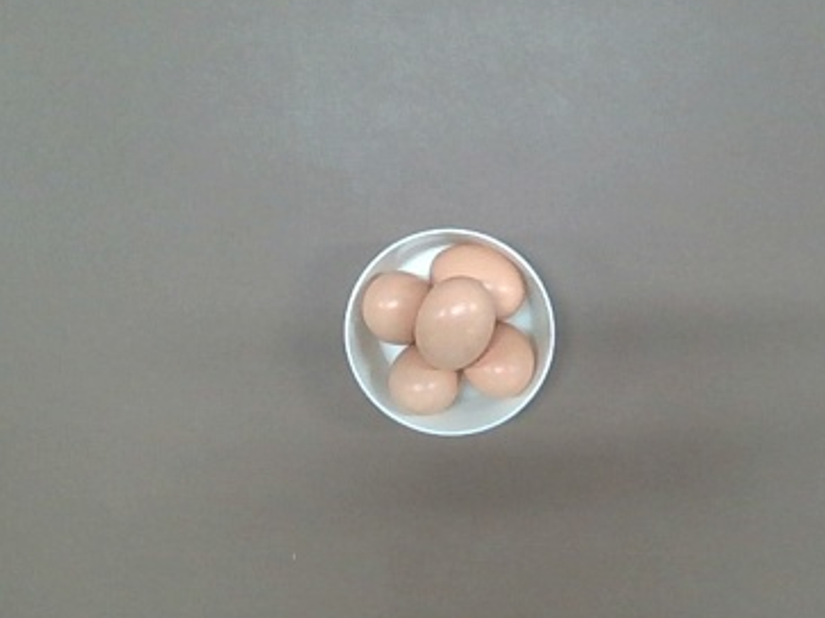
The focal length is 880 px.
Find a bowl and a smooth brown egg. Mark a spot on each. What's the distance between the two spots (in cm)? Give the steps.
Bowl: at (478, 412), depth: about 51.4 cm
Smooth brown egg: at (421, 389), depth: about 49.9 cm
Gap across the image: about 3.5 cm
Depth gap = 51.4 - 49.9 = 1.5 cm
Total distance = sqrt(gap across the image^2 + depth gap^2) = sqrt(3.5^2 + 1.5^2) = 3.8 cm
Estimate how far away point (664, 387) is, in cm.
55.0
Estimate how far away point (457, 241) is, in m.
0.51
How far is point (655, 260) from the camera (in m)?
0.54
